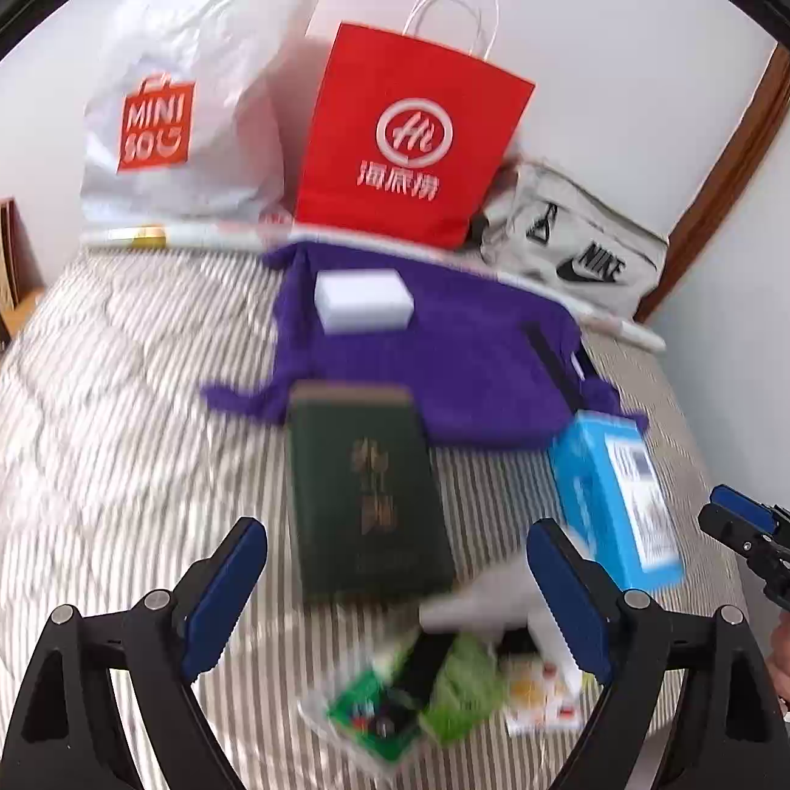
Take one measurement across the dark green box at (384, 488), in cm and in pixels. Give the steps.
Physical size ≈ 7.8 cm
Edge pixels: (291, 498), (437, 483)
Size in pixels = sqrt((437 - 291)^2 + (498 - 483)^2) = 147 px
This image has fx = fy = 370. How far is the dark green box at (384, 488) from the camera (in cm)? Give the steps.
Distance from the camera = focal length * physical size / size in pixels = 370 * 7.8 / 147 = 19.6 cm
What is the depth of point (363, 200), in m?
0.394
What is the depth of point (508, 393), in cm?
35.2
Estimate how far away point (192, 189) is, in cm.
28.4
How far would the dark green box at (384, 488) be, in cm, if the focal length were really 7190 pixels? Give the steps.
Distance from the camera = focal length * physical size / size in pixels = 7190 * 7.8 / 147 = 381.5 cm
